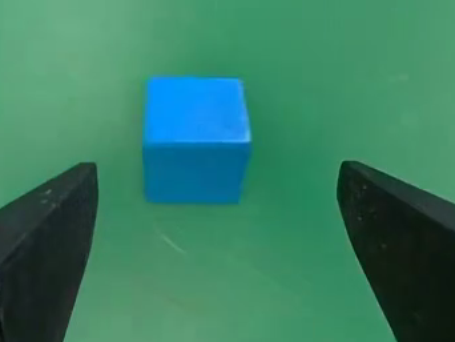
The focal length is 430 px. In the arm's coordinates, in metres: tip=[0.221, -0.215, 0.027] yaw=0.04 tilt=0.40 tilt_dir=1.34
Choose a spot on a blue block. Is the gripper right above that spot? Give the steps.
Blue block: at (196, 144)
Spot straight below the gripper: (205, 179)
Gap right in the image ≈ -0.005 m
Gap up in the image ≈ 0.011 m
Image right, in the arm's axes = (cos(yaw), sin(yaw)) = (cos(0.04), sin(0.04)) = (0.999, 0.040)
Image up, in the arm's axes = (-sin(yaw), cos(yaw)) = (-0.040, 0.999)
Move = gap right · image right + gap up · image up = -0.005 · (0.999, 0.040) + 0.011 · (-0.040, 0.999) = (-0.005, 0.011) m
Goal = tip + move = (0.221, -0.215) + (-0.005, 0.011) = (0.216, -0.204) m
Distance to move = √((-0.005)² + 0.011²) = 0.012 m
Lined up (within 0.02 m)? 0.012 < 0.02, so yes
